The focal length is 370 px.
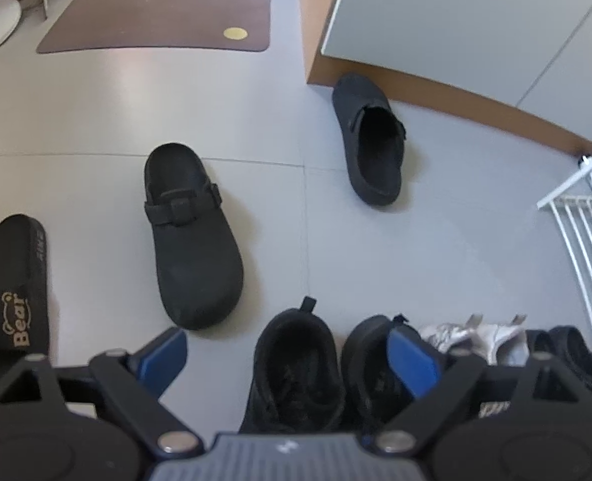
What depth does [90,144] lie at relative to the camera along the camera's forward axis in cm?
55.4

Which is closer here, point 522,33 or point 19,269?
point 19,269

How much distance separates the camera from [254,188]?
57.7 cm

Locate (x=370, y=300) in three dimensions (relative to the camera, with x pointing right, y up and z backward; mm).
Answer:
(110, -89, -535)

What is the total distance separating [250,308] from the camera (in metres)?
0.494

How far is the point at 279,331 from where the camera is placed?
397mm

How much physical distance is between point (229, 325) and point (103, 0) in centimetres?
93.4

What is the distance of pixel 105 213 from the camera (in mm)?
508

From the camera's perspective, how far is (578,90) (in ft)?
2.064

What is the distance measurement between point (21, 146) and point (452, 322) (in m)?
0.816

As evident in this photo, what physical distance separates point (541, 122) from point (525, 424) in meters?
0.966

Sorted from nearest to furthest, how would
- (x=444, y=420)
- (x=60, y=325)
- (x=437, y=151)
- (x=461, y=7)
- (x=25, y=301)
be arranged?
(x=444, y=420), (x=25, y=301), (x=60, y=325), (x=461, y=7), (x=437, y=151)

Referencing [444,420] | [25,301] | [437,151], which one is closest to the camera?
[444,420]

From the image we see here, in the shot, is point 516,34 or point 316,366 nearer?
point 316,366

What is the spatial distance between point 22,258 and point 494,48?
2.910 ft

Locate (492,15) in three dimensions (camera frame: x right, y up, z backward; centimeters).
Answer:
(36.0, 40.9, -50.9)

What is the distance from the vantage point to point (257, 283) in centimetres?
51.1

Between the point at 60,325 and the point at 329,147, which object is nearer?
the point at 60,325

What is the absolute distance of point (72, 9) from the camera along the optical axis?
0.721 metres

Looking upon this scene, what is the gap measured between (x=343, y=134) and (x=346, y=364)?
1.311ft

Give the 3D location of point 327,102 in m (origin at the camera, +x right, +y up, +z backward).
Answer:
(0.063, 0.275, -0.699)

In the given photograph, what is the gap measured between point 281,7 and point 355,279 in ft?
2.469

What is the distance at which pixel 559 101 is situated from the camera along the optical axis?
2.214 ft
